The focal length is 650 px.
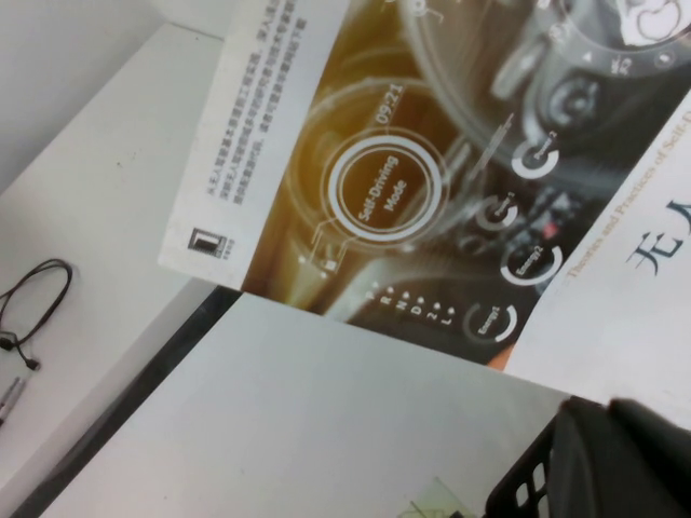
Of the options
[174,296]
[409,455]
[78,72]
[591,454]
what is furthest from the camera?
[78,72]

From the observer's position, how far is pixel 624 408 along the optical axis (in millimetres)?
111

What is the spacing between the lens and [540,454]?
0.313 metres

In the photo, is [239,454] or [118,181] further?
[118,181]

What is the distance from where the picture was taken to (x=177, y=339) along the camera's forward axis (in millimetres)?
670

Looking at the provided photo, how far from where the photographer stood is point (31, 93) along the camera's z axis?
2.944 feet

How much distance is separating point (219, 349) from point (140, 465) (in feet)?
0.392

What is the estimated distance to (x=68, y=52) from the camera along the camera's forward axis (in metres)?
0.909

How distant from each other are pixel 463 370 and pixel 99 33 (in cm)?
75.4

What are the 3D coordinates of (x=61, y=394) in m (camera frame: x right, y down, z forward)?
(-0.288, 0.124, 0.673)

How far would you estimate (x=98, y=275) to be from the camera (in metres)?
0.759

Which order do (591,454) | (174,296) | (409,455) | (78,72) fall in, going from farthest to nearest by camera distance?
1. (78,72)
2. (174,296)
3. (409,455)
4. (591,454)

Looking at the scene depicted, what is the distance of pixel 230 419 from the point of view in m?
0.550

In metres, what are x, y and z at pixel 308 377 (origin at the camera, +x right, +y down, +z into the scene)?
(-0.029, 0.085, 0.532)

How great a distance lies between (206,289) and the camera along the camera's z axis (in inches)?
27.53

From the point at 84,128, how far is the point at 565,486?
0.983 meters

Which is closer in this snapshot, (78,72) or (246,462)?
(246,462)

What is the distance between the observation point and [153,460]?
0.570 meters

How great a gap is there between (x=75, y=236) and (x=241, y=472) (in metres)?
0.450

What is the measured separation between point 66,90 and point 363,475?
738 millimetres

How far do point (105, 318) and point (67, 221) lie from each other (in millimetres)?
209

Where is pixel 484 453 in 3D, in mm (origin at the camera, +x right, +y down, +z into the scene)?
(90, 116, 424)

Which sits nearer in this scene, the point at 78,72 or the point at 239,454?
the point at 239,454
